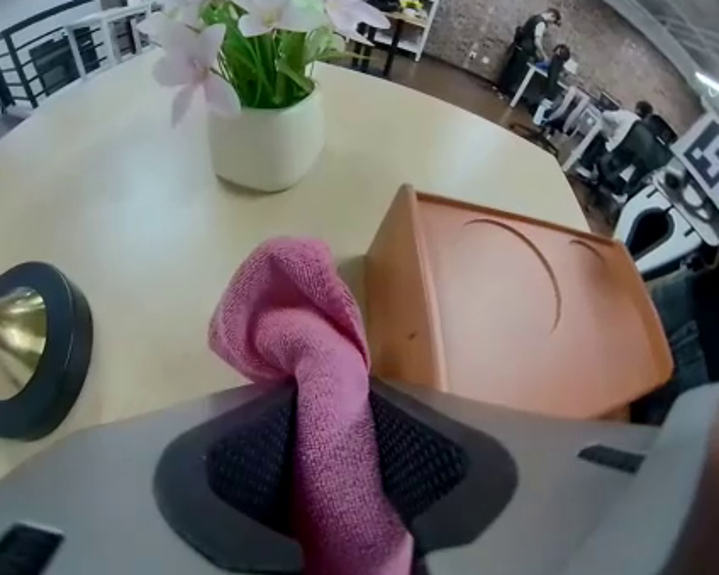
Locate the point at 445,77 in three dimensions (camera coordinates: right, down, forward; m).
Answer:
(1.332, -2.981, 2.952)

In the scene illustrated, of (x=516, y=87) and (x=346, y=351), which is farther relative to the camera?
(x=516, y=87)

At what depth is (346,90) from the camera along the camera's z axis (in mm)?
370

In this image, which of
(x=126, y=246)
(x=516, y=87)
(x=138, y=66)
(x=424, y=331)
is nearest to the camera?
(x=424, y=331)

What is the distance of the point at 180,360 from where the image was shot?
5.58 inches

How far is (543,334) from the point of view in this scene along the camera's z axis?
0.136 metres

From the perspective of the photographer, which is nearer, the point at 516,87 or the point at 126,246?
the point at 126,246

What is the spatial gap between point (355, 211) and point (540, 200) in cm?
31.2

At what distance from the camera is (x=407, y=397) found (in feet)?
0.294

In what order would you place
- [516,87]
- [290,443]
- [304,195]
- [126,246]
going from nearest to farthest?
[290,443] < [126,246] < [304,195] < [516,87]

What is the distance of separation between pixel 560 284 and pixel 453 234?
86mm

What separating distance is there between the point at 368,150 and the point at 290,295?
261mm

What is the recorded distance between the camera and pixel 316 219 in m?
0.220

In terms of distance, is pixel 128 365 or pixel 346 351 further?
pixel 128 365

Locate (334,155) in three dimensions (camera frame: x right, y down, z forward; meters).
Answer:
(-0.026, -0.152, 0.271)

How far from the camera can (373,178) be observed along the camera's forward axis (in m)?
0.267

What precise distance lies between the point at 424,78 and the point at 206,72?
3.735m

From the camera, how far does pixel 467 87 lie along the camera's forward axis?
116.47 inches

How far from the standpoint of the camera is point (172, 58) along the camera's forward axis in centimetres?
9.5

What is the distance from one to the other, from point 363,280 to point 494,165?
319 millimetres

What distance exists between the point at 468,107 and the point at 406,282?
3.370 m

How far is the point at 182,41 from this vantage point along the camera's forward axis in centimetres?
8.8

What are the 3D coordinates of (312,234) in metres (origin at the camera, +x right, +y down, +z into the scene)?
(-0.039, -0.044, 0.211)
